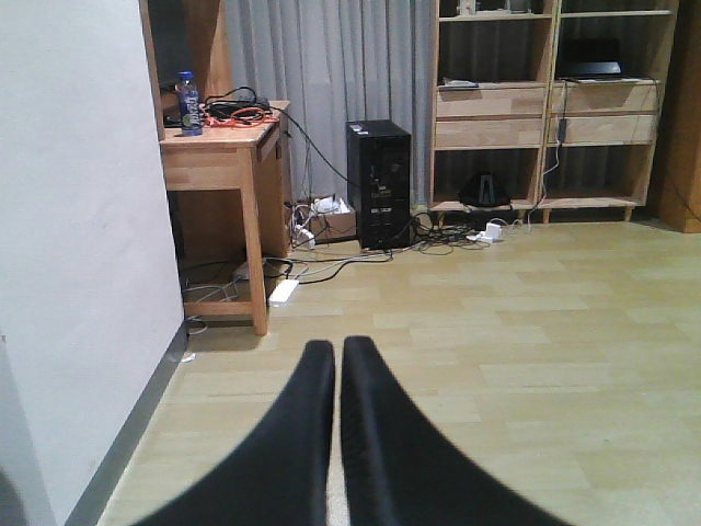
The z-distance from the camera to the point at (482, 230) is 2.95 m.
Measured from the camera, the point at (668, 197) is 2.99 m away.
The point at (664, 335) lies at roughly 1.91 m from the camera.
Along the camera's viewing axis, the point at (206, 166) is 1.79 m out.
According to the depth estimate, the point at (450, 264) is 2.58 m from the camera.
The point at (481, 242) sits 2.84 m from the camera.
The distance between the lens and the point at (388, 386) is 0.09 m.
